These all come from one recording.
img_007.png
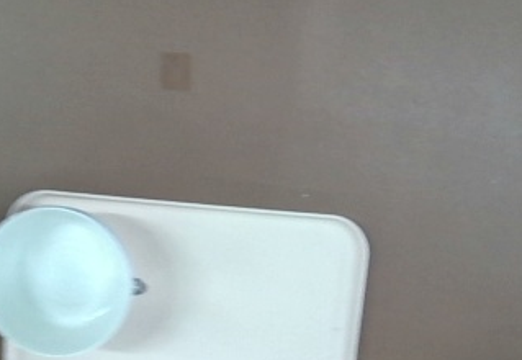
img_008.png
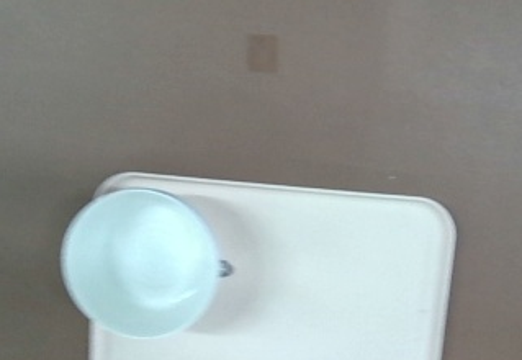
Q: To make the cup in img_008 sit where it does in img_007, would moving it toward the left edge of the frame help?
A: yes
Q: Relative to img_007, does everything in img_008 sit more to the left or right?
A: right
